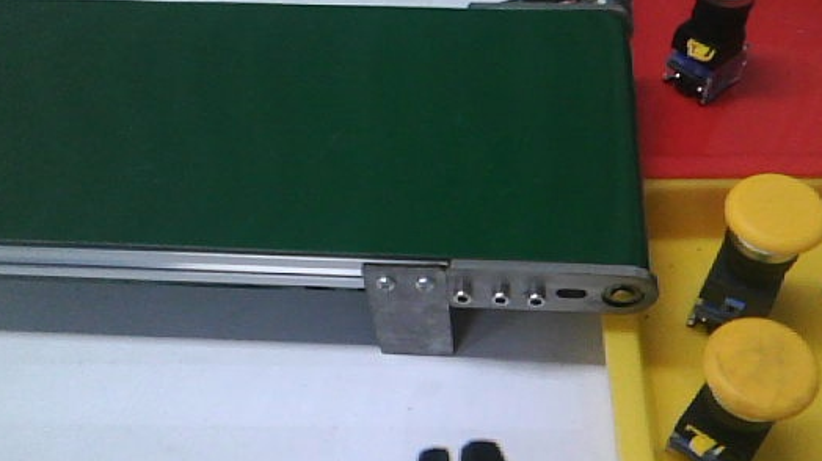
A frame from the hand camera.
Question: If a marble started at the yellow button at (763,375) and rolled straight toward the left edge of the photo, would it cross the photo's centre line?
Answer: Yes

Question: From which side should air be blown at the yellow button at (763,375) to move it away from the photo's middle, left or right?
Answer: Left

